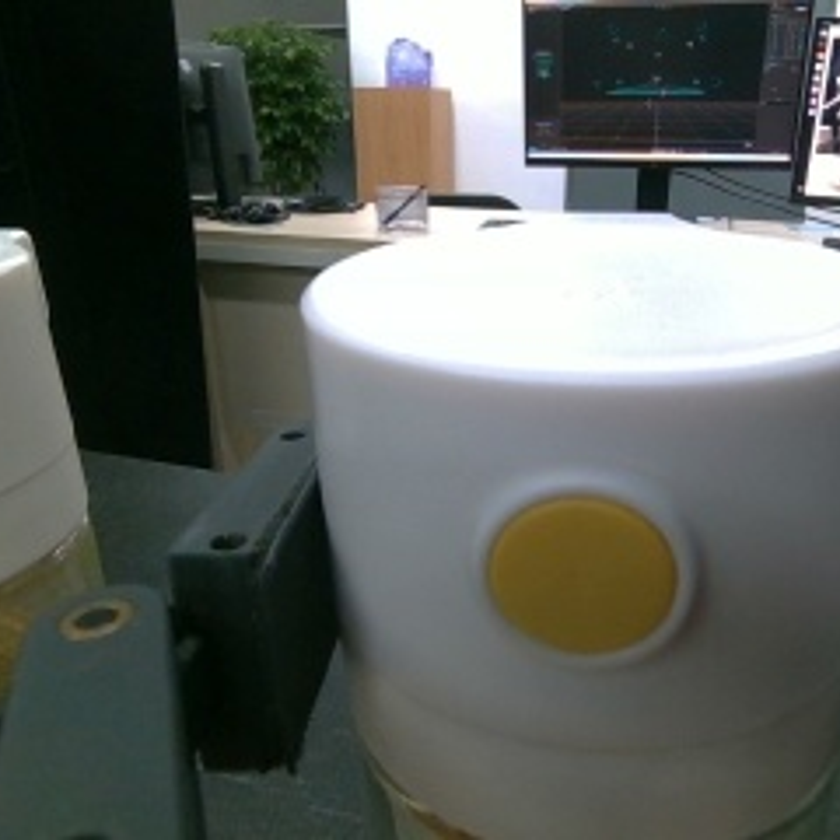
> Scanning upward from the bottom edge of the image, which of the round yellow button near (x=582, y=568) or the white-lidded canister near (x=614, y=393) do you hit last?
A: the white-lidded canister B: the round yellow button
A
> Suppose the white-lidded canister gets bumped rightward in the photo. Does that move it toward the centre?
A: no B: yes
A
